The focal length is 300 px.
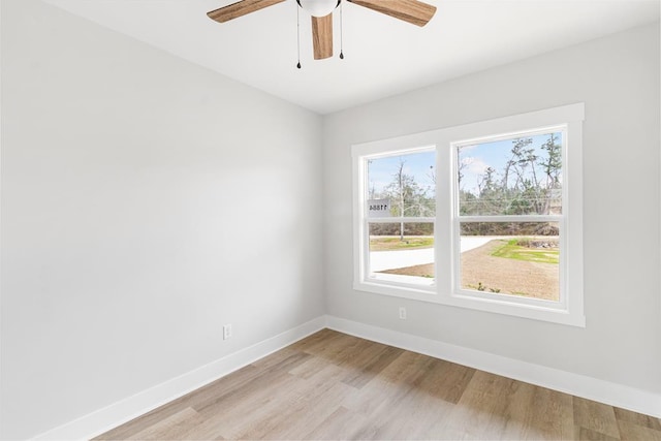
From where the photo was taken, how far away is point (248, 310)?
9.39 ft

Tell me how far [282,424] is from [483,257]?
2.13 metres

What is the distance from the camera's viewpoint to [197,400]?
2.27 m

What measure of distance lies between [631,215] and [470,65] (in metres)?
1.61

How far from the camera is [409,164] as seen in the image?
3238mm

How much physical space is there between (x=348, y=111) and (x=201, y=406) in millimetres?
3146

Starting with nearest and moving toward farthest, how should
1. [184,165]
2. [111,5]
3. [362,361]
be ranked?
[111,5] < [184,165] < [362,361]

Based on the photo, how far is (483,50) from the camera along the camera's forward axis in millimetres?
2314

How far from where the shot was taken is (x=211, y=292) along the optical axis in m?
2.56

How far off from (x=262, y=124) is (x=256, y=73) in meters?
0.49

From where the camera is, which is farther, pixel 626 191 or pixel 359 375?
pixel 359 375

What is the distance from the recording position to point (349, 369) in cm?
272

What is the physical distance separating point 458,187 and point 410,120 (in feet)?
2.71

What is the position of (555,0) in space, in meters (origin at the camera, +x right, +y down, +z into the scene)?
(1.33, -1.31, 1.80)

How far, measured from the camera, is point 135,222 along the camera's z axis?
2.12 m

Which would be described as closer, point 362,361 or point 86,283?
point 86,283

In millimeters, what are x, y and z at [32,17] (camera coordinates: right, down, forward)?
(-1686, -1151, 1720)

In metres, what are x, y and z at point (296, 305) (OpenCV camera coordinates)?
(-0.37, 0.94, 3.39)

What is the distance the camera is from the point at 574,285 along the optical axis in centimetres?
226

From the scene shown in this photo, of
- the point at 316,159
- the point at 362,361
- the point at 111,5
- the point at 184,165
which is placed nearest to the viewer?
the point at 111,5

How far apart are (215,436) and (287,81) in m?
2.82

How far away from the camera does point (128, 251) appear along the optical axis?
2.08 metres
